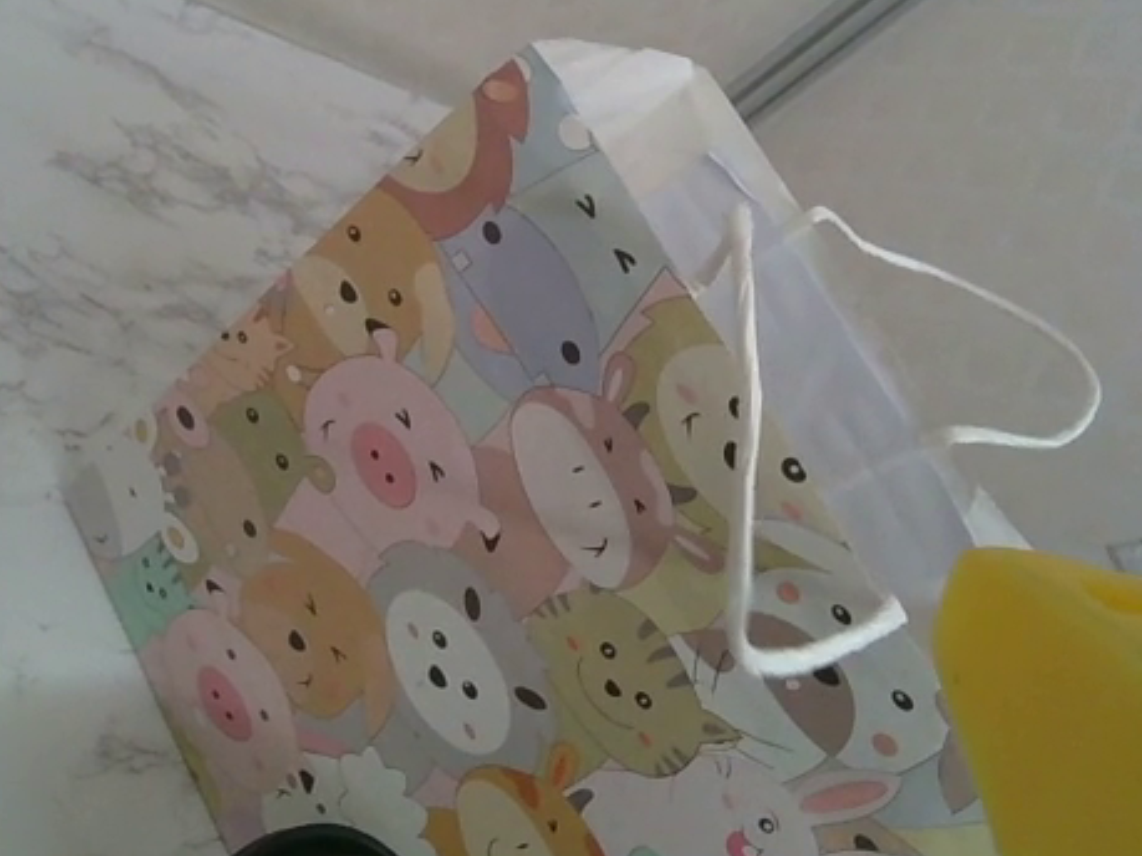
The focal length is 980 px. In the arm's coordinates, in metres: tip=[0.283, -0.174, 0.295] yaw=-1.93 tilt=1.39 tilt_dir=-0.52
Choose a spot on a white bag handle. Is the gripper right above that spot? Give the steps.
White bag handle: at (770, 663)
Going straight down, the gripper lands: below the picture
Offset right in the picture ≈ 0.123 m
Offset up in the picture ≈ 0.046 m
Picture right, in the arm's axes = (cos(yaw), sin(yaw)) = (cos(-1.93), sin(-1.93)) = (-0.352, -0.936)
Picture up, in the arm's axes = (-sin(yaw), cos(yaw)) = (0.936, -0.352)
Move = offset right · picture right + offset up · picture up = 0.123 · (-0.352, -0.936) + 0.046 · (0.936, -0.352) = (0.000, -0.131) m
Target = tip + move = (0.283, -0.174) + (0.000, -0.131) = (0.283, -0.305) m
Distance to move = √(0.000² + (-0.131)²) = 0.131 m
Lined up (within 0.02 m)? 0.131 ≥ 0.02, so no
